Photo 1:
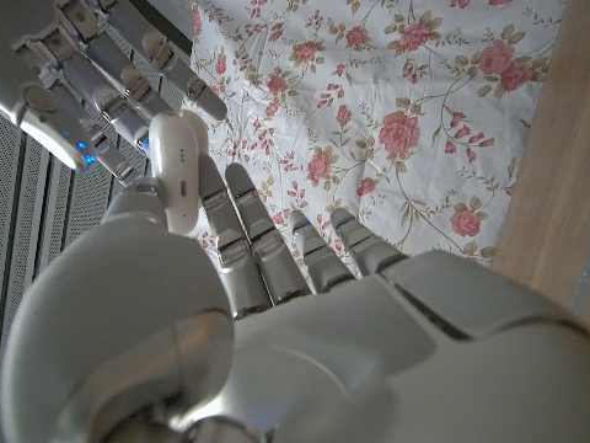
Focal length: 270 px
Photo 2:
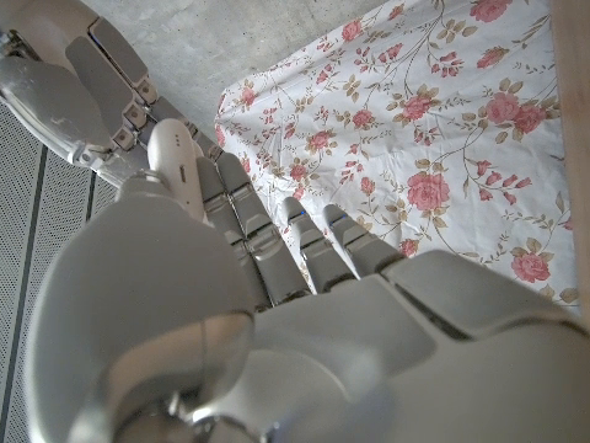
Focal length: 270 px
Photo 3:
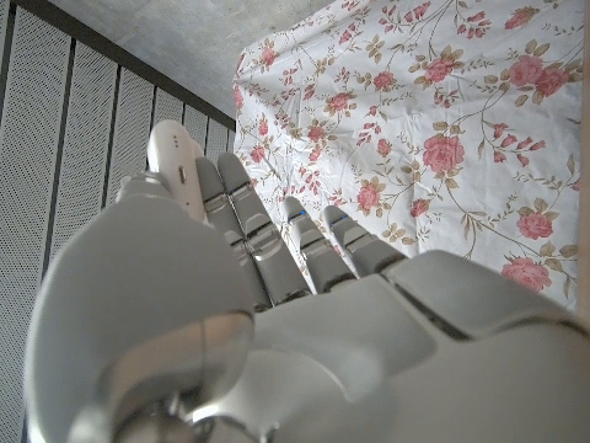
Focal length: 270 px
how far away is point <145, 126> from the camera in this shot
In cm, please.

about 137.2 cm

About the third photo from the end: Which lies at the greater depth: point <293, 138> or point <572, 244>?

point <293, 138>

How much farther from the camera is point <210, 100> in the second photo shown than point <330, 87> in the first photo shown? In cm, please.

66.4 cm

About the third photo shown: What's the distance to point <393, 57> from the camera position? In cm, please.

about 77.5 cm

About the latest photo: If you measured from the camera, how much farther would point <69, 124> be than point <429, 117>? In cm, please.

about 35.9 cm

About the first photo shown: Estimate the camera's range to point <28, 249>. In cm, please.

about 102.6 cm

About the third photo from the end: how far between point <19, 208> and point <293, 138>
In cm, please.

about 114.9 cm

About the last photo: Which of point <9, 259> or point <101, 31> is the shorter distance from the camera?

point <9, 259>

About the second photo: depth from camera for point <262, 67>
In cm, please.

about 113.6 cm

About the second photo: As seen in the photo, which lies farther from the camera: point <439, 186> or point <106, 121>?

point <439, 186>

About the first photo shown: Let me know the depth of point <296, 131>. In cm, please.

about 70.1 cm

